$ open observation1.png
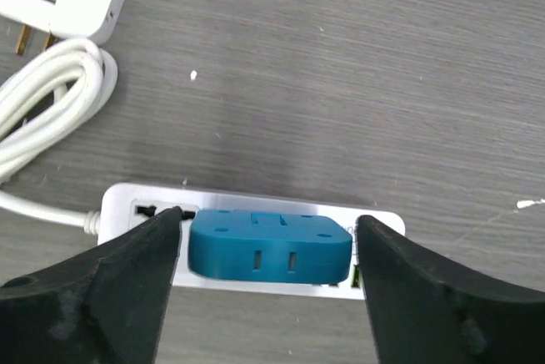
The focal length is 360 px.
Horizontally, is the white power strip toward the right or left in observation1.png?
left

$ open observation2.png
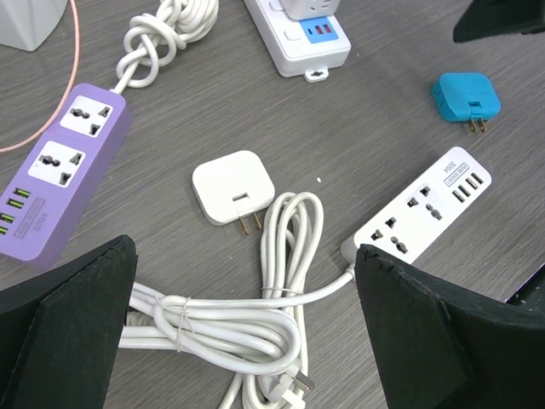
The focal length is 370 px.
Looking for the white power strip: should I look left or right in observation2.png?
right

